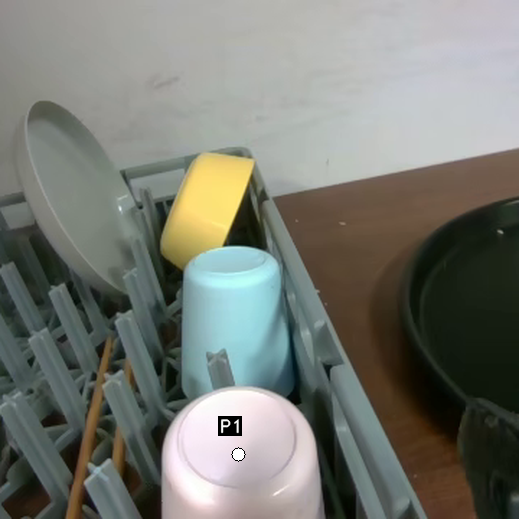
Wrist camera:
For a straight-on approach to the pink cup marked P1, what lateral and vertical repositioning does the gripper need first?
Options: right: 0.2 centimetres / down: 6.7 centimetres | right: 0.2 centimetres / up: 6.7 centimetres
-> right: 0.2 centimetres / down: 6.7 centimetres
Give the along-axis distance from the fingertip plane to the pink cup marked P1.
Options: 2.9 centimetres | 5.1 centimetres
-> 5.1 centimetres
